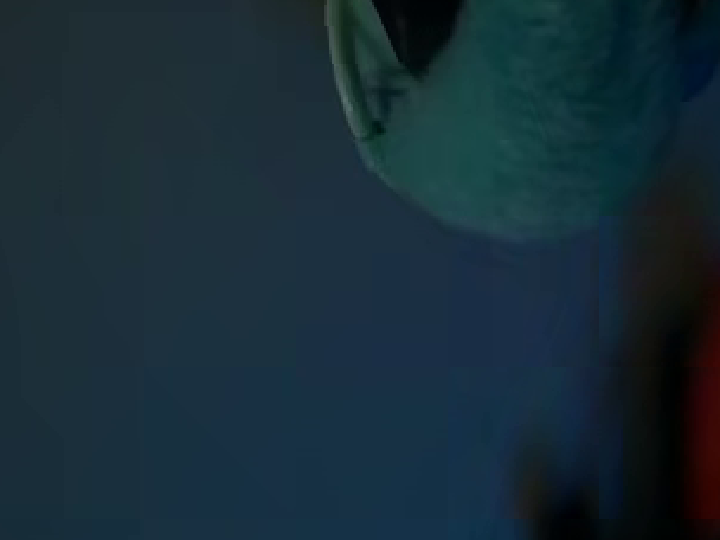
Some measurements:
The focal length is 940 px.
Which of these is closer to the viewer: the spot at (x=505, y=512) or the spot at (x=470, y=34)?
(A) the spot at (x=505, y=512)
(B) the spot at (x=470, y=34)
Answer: (B) the spot at (x=470, y=34)
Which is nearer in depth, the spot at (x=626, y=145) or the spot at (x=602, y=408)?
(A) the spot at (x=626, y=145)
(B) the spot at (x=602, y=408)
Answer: (A) the spot at (x=626, y=145)
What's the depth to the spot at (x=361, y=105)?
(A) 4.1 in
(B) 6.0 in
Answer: (A) 4.1 in
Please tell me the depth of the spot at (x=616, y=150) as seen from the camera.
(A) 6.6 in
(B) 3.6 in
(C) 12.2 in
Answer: (B) 3.6 in
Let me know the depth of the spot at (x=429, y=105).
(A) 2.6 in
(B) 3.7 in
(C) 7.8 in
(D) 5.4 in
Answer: (B) 3.7 in
